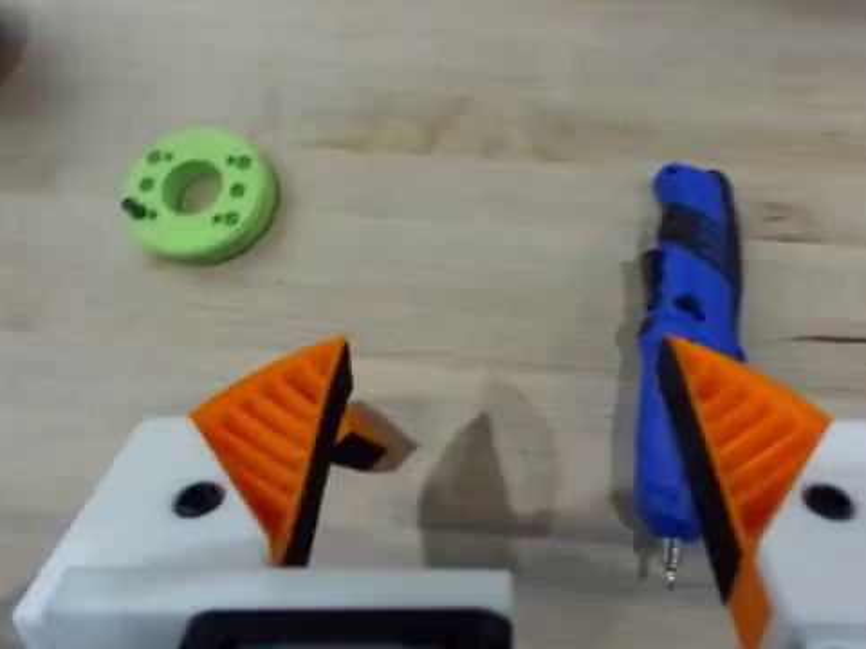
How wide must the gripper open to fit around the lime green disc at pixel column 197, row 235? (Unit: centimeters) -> 8.5cm
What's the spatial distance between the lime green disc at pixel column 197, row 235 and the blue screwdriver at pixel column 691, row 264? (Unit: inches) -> 11.2in
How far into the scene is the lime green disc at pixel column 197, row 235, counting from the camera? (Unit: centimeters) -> 38.9cm
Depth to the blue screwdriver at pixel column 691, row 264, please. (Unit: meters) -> 0.351m
